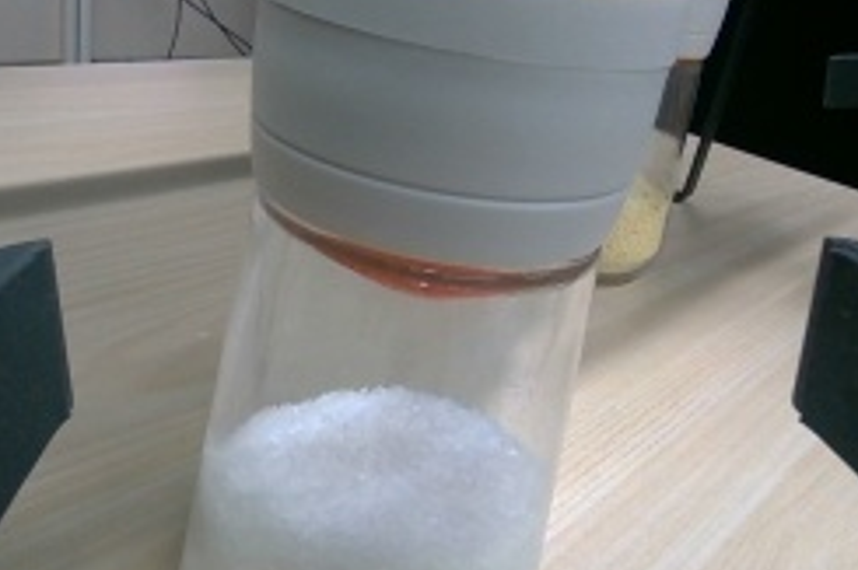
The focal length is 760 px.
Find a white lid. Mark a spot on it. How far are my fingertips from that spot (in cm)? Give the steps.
Where the fingertips would meet: pixel (432, 257), depth: about 11.4 cm
White lid: pixel (467, 43), depth: about 10.3 cm
Ahead = object depth - fingertip depth = 10.3 - 11.4 = -1.1 cm
Right of the fingertips: about 0.4 cm
Down from the fingertips: about -3.0 cm
Distance = sqrt(ahead^2 + right^2 + down^2) = sqrt((-1.1)^2 + 0.4^2 + (-3.0)^2) = 3.2 cm
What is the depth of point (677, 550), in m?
0.228
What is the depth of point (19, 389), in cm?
7.9
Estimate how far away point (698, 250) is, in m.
0.479
